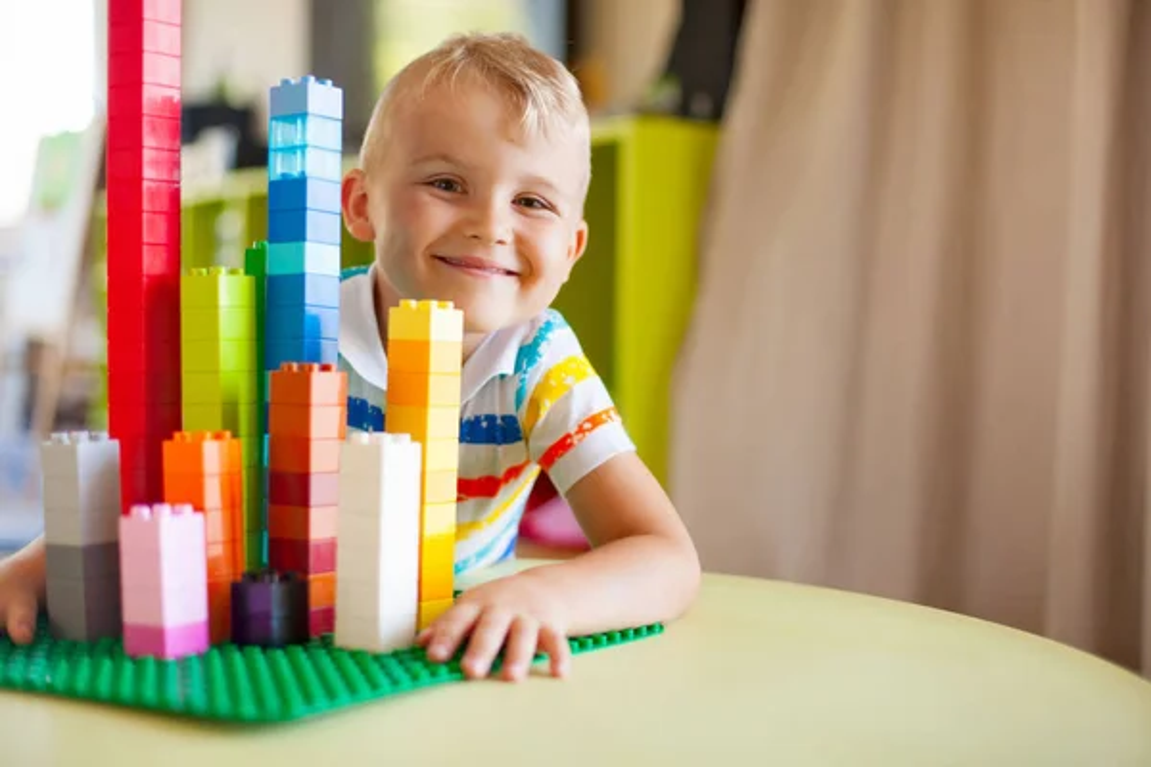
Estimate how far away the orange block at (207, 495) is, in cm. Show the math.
Edge pixels: (163, 493), (242, 492)
True span ≈ 4.3 cm
Span in the image = √((242 − 163)² + (493 − 492)²) = 79 px
Focal length ≈ 1310 px
Distance from the camera = focal length × true span / span in the image = 1310 × 4.3 / 79 = 71.3 cm
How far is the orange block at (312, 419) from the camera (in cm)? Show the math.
Edge pixels: (268, 420), (346, 422)
True span ≈ 4.3 cm
Span in the image = √((346 − 268)² + (422 − 420)²) = 78 px
Distance from the camera = focal length × true span / span in the image = 1310 × 4.3 / 78 = 72.2 cm
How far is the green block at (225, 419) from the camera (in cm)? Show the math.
Edge pixels: (182, 419), (258, 419)
True span ≈ 4.5 cm
Span in the image = 258 − 182 = 76 px
Distance from the camera = focal length × true span / span in the image = 1310 × 4.5 / 76 = 77.6 cm
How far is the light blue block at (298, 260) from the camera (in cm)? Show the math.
Edge pixels: (266, 258), (340, 259)
True span ≈ 4.4 cm
Span in the image = √((340 − 266)² + (259 − 258)²) = 74 px
Distance from the camera = focal length × true span / span in the image = 1310 × 4.4 / 74 = 77.9 cm
